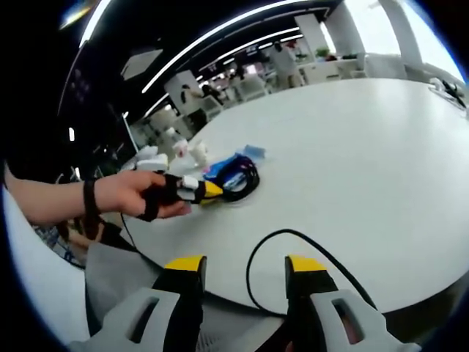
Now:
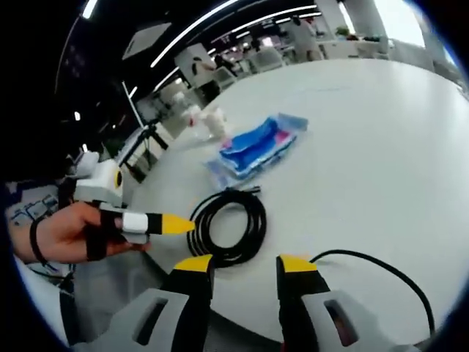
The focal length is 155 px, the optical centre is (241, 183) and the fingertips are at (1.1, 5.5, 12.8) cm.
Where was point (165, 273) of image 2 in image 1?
[161, 268]
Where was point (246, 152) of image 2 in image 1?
[220, 177]
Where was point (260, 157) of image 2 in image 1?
[229, 180]
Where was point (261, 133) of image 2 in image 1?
[230, 162]
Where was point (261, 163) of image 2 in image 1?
[230, 184]
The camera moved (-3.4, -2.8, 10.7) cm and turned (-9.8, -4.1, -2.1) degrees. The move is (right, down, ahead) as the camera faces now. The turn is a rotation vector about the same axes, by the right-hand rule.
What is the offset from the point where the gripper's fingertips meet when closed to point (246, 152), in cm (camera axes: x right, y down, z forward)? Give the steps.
Same point in image 1: (220, 177)
Lens distortion: too large to triangulate
Estimated depth ≈ 27.6 cm
Right of the camera = (x − centre x) × depth ÷ focal length = (246 − 241) × 27.6 ÷ 155 = 0.9 cm
Down from the camera = (y − centre y) × depth ÷ focal length = (152 − 183) × 27.6 ÷ 155 = -5.5 cm
From the fingertips = (right, down, depth) − fingertips = (0.9, -5.5, 27.6) − (1.1, 5.5, 12.8) = (-0.2, -11.0, 14.8) cm
If I closed now, would that point be between the fingertips? no
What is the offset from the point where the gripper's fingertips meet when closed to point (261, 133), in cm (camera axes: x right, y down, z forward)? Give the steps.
Same point in image 1: (230, 162)
Lens distortion: small
Corrected for the turn = (230, 162) rotated by (9.8, 4.1, 2.1) degrees = (242, 134)
Parallax in x = 242 − 261 = -19 px
Pixels from centre = 242 − 241 = 1 px
Depth = (focal length × move right − pixels from centre × move ahead) ÷ parallax = (155 × (-3.4) − 1 × 10.7) ÷ (-19) = (-527 − 10.7) ÷ (-19) = -537.7 ÷ (-19) = 28.3 cm
Right of the camera ≈ 3.8 cm
Down from the camera ≈ -9.5 cm
From the fingertips = (right, down, depth) − fingertips = (3.8, -9.5, 28.3) − (1.1, 5.5, 12.8) = (2.7, -15.0, 15.5) cm
If I closed now, would that point be between the fingertips? no
